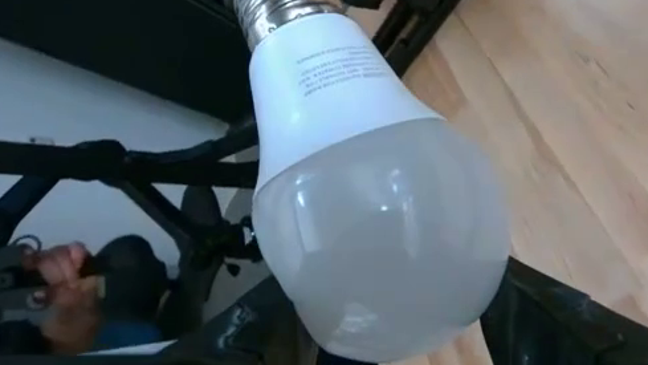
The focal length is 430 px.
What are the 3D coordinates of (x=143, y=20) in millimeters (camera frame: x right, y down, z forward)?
(-899, -811, 2260)

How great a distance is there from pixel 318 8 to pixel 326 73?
33mm

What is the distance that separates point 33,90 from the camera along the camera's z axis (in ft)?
7.911

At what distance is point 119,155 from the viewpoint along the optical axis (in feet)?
1.948

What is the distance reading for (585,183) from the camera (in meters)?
0.359

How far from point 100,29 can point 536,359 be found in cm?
261.0

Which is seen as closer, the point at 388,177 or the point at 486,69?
the point at 388,177

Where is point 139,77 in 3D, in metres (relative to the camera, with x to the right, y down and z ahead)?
(-1.028, -0.587, 2.528)

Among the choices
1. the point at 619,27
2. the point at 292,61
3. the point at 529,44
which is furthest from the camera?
the point at 529,44

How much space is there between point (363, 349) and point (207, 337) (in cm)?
3.4

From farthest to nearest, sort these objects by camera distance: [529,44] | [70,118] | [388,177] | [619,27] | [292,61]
[70,118] > [529,44] > [619,27] > [292,61] > [388,177]

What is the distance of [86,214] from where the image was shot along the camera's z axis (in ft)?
7.736

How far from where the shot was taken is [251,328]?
6.6cm

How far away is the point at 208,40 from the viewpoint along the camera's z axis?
2.380 metres

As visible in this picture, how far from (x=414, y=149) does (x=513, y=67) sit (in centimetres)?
40.7

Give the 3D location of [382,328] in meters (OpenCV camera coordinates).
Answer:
(0.011, 0.028, 0.082)

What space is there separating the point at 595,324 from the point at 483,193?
32mm

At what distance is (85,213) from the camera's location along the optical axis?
7.740ft

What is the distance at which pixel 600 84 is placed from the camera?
13.90 inches

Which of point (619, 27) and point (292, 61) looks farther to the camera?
point (619, 27)

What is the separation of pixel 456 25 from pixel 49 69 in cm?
260.8

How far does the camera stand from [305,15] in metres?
0.123

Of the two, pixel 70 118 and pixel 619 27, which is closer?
pixel 619 27
